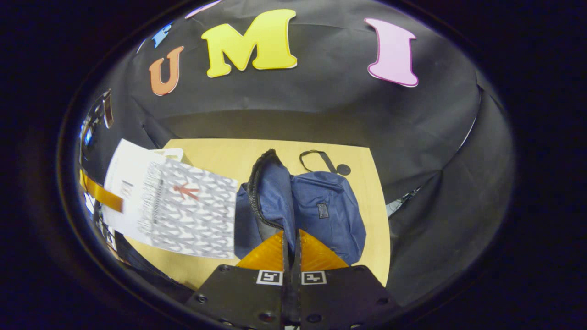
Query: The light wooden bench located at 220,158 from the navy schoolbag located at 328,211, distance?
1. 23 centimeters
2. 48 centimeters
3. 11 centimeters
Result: 2.
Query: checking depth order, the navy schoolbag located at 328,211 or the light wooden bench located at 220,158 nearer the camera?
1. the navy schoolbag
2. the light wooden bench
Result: 1.
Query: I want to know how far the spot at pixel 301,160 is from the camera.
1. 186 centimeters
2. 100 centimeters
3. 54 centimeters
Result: 3.
